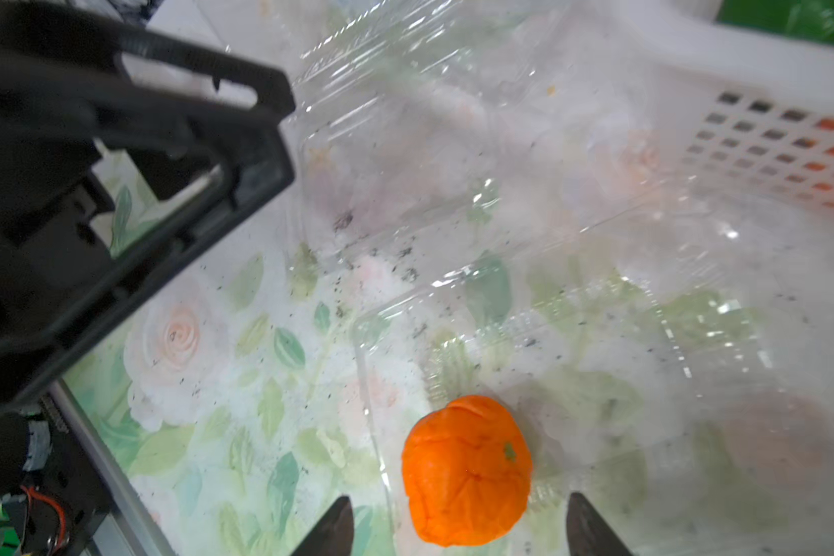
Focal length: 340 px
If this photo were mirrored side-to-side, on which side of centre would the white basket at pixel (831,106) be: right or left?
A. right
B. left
B.
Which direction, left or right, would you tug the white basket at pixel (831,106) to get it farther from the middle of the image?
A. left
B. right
B.
